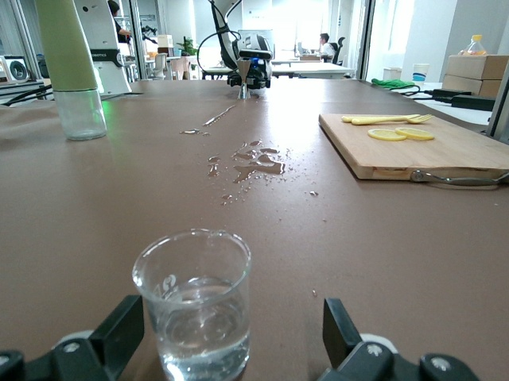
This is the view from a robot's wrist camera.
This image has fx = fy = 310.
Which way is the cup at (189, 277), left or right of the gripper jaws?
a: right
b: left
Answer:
b
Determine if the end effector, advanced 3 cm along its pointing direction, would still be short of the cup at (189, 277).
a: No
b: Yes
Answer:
a
